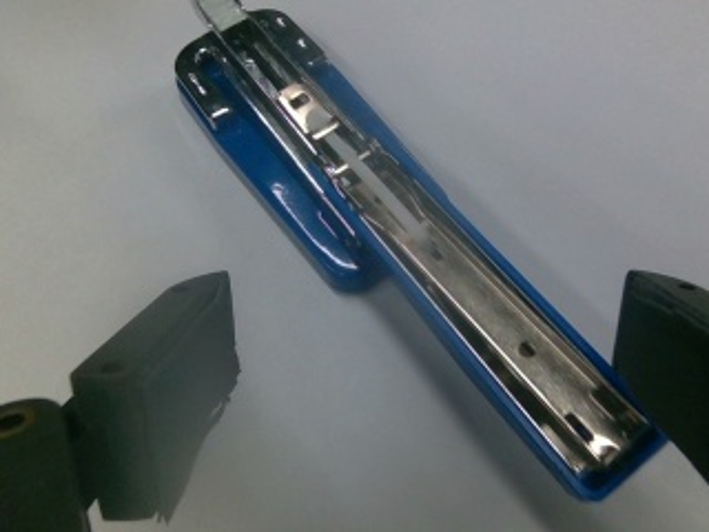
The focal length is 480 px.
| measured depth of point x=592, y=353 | 10 centimetres. |
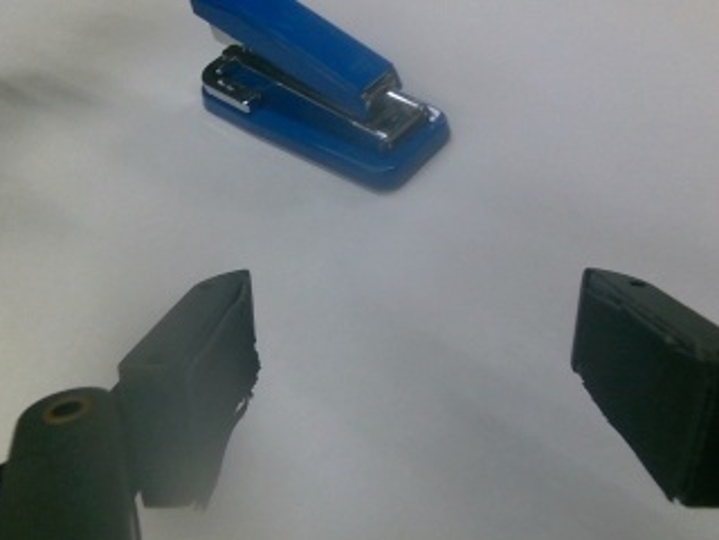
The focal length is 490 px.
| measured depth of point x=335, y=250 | 19 centimetres. |
